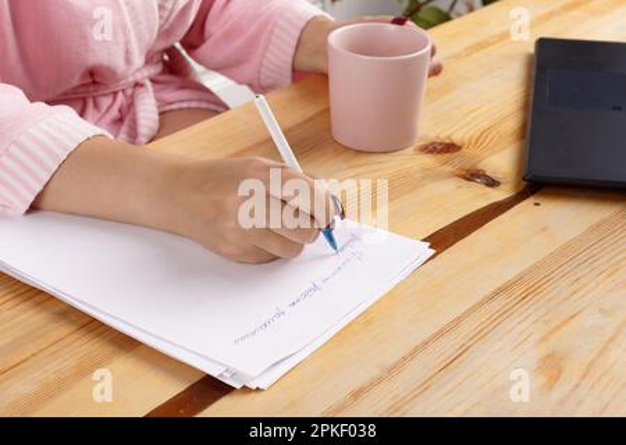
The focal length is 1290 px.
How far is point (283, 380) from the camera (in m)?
0.820
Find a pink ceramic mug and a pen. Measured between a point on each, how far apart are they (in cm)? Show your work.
Pink ceramic mug: pixel (377, 85), depth ≈ 102.7 cm
Pen: pixel (292, 159), depth ≈ 96.6 cm
Difference in the image plane ≈ 9.1 cm
Depth difference = 102.7 - 96.6 = 6.1 cm
Total distance = √(difference in the image plane² + depth difference²) = √(9.1² + 6.1²) = 11.0 cm
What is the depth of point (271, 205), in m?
0.901
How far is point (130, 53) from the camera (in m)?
1.198
